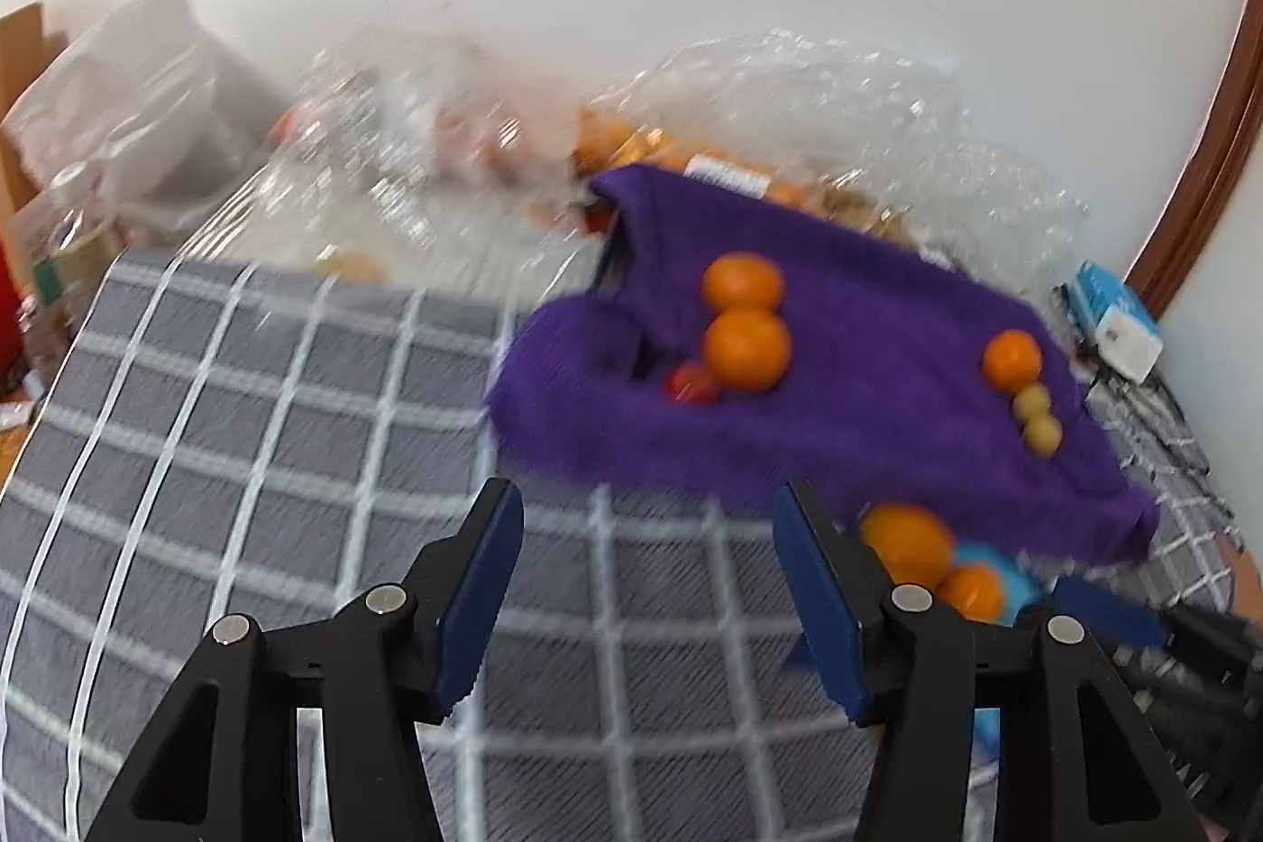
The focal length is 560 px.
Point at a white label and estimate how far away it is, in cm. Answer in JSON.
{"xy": [704, 169], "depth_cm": 36.9}
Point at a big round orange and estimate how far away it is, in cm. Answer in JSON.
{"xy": [739, 279], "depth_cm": 27.3}
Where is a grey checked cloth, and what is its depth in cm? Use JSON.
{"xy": [253, 441], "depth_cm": 16.5}
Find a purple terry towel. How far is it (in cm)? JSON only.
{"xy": [884, 408], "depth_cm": 27.0}
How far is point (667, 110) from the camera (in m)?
0.373
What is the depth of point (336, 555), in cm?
14.9
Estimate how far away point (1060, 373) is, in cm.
30.7
